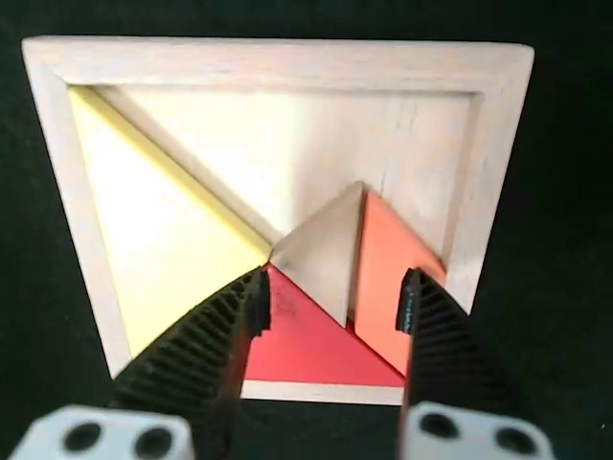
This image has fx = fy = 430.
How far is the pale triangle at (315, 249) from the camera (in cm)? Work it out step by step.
True size ≈ 2.6 cm
Endpoints: (275, 245), (356, 254)
Apparent size = √((356 - 275)² + (254 - 245)²) = 81 px
Depth = focal length · true size / apparent size = 430 · 2.6 / 81 = 13.8 cm
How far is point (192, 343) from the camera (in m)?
0.098
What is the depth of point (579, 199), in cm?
12.8
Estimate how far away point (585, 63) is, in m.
0.110
